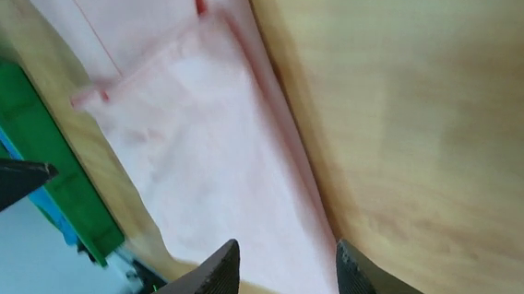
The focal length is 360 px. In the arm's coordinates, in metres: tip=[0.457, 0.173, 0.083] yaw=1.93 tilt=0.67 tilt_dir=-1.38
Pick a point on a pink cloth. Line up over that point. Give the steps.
Pink cloth: pixel (187, 103)
Where the gripper would land: (364, 168)
Error right in the image ≈ -0.105 m
Error up in the image ≈ 0.014 m
Image right, in the arm's axes = (cos(yaw), sin(yaw)) = (cos(1.93), sin(1.93)) = (-0.352, 0.936)
Image up, in the arm's axes = (-sin(yaw), cos(yaw)) = (-0.936, -0.352)
Move = error right × image right + error up × image up = -0.105 × (-0.352, 0.936) + 0.014 × (-0.936, -0.352) = (0.024, -0.103) m
Goal = tip + move = (0.457, 0.173) + (0.024, -0.103) = (0.481, 0.070) m
Length of the move = √(0.024² + (-0.103)²) = 0.106 m
Lined up before the move (within 0.02 m)? 0.106 ≥ 0.02, so no
